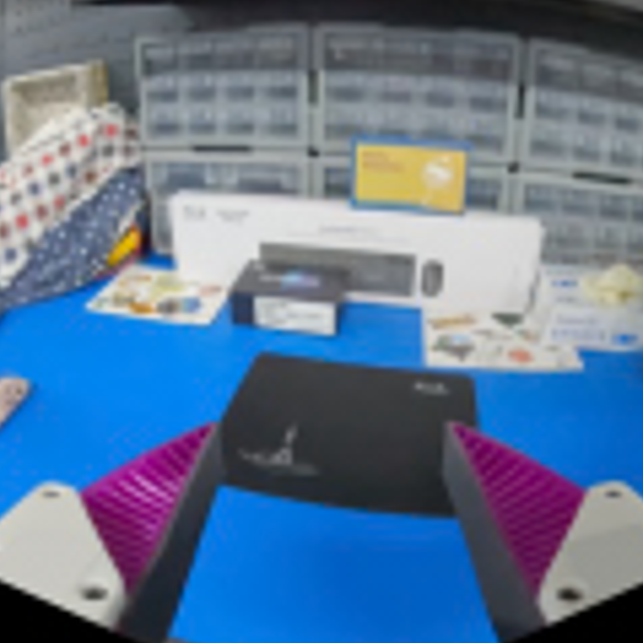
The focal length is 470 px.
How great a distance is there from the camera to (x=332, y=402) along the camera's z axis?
51.1 cm

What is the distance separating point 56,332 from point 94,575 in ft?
2.07

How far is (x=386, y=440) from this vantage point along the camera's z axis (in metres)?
0.46

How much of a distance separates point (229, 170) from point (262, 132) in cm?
8.0

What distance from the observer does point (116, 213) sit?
710mm

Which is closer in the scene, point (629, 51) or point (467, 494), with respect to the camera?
point (467, 494)

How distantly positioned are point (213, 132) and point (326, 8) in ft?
0.97

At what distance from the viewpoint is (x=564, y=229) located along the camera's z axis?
63.5 centimetres

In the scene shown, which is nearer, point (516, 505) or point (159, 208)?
point (516, 505)

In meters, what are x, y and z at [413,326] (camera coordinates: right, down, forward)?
(0.125, 0.009, 0.639)

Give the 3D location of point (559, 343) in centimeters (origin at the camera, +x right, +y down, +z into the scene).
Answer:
(31.5, 3.8, 57.5)

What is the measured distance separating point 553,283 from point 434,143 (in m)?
0.25

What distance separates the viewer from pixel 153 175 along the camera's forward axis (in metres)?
0.72

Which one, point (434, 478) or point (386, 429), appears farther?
point (386, 429)

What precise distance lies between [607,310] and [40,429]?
2.284ft

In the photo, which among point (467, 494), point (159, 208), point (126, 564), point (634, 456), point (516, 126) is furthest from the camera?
point (159, 208)

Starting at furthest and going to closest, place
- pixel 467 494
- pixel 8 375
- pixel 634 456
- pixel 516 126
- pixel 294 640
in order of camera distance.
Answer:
pixel 516 126 > pixel 8 375 > pixel 634 456 > pixel 294 640 > pixel 467 494

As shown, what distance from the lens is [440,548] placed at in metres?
0.35

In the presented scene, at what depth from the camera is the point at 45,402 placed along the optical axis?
48.6cm

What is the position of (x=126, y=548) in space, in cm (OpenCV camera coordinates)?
(-4.3, 5.3, 9.1)

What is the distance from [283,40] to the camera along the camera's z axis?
0.57m

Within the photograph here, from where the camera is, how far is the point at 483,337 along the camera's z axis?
60.9 centimetres

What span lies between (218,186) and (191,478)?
652 mm
